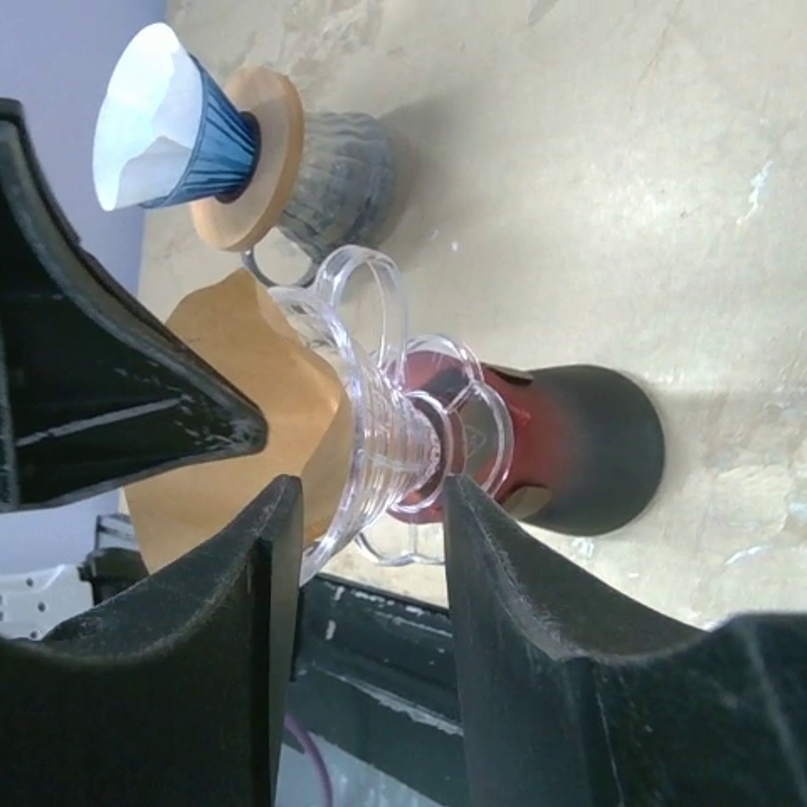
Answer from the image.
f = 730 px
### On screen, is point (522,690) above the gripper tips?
No.

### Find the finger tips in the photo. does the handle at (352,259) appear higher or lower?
Higher.

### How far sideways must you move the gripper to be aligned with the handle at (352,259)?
Left 0.7 centimeters.

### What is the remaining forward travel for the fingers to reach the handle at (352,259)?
11.6 centimeters.

